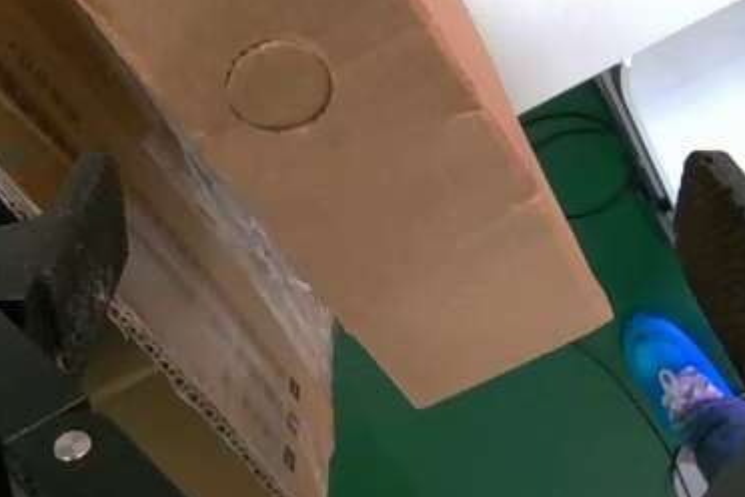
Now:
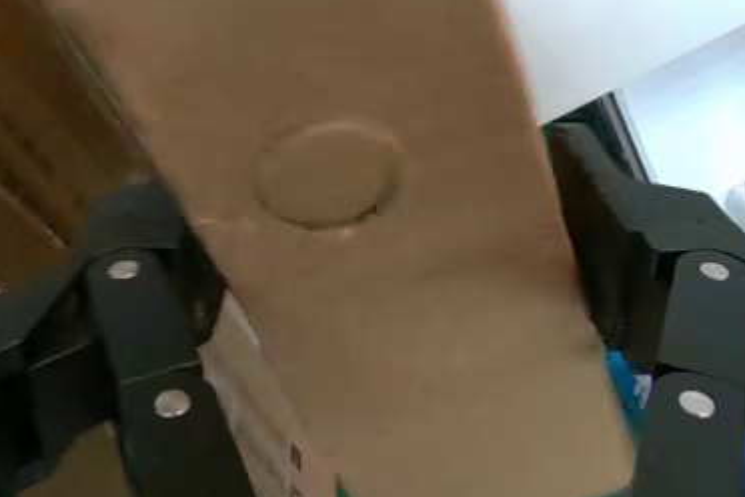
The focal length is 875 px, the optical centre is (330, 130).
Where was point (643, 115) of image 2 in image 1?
[654, 117]
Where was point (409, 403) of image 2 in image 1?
[354, 272]
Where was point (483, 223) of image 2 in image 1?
[401, 114]
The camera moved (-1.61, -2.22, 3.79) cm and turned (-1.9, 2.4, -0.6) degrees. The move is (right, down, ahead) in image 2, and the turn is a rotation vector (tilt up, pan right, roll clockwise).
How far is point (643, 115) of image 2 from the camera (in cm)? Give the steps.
In image 1: (654, 117)
Lens distortion: small
Corrected for the turn = (654, 117) rotated by (1.9, -2.4, 0.6) degrees = (613, 92)
Parallax in x = 613 - 643 = -30 px
Pixels from centre = 613 - 330 = 283 px
Depth = (focal length × move right - pixels from centre × move ahead) / parallax = (875 × (-1.61) - 283 × 3.79) / (-30) = (-1408.75 - 1072.57) / (-30) = -2481.32 / (-30) = 82.7 cm
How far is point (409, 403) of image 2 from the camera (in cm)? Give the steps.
In image 1: (354, 272)
Lens distortion: small
Corrected for the turn = (354, 272) rotated by (1.9, -2.4, 0.6) degrees = (316, 242)
Parallax in y = 242 - 403 = -161 px
Pixels from centre = 242 - 130 = 112 px
Depth = (focal length × move down - pixels from centre × move ahead) / parallax = (875 × (-2.22) - 112 × 3.79) / (-161) = (-1942.5 - 424.48) / (-161) = -2366.98 / (-161) = 14.7 cm
